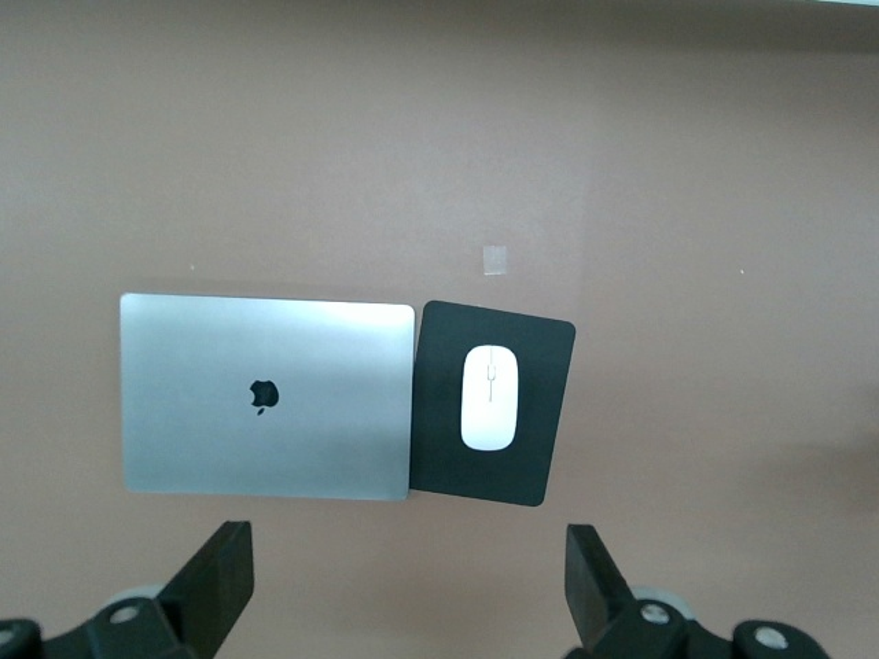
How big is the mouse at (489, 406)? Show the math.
Physical size ≈ 11.1 cm
Opposite edges: (488, 451), (491, 345)
Size in the image = √((491 - 488)² + (451 - 345)²) = 106 px
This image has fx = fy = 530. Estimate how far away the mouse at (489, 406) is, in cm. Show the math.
Depth = focal length · physical size / size in the image = 530 · 11.1 / 106 = 55.5 cm
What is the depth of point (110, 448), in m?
0.57
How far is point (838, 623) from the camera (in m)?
0.61
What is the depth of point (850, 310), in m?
0.57
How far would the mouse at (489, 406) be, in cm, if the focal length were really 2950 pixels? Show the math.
Depth = focal length · physical size / size in the image = 2950 · 11.1 / 106 = 308.9 cm
